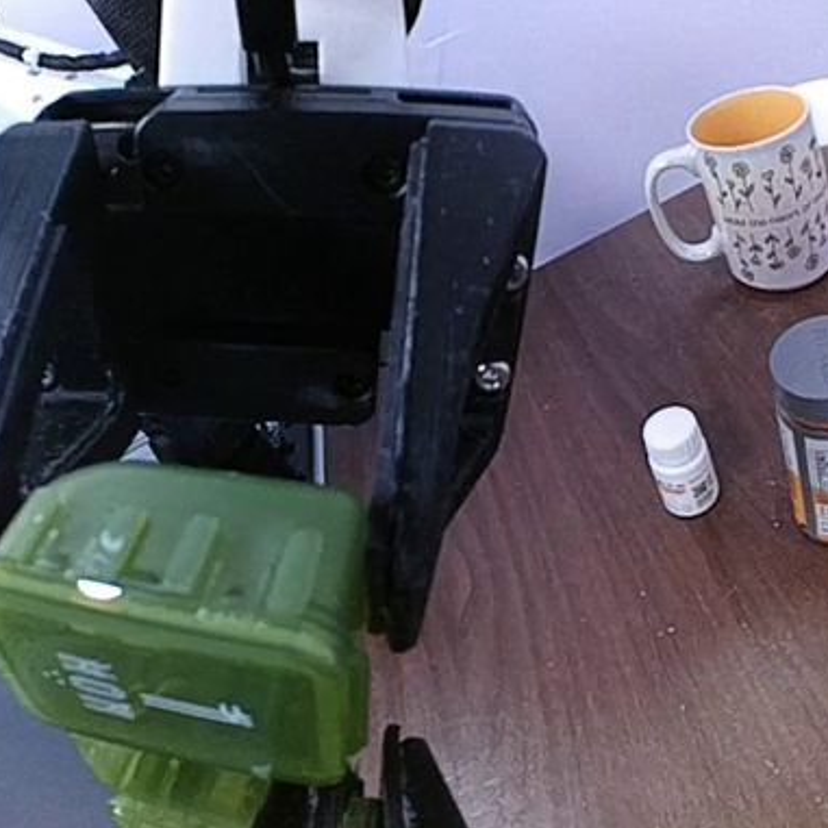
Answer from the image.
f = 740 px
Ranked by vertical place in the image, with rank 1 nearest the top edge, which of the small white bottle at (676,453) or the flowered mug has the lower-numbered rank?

the flowered mug

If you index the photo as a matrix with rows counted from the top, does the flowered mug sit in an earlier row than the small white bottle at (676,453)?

yes

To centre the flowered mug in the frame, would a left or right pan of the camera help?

right

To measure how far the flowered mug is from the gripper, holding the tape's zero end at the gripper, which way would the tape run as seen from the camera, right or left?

right

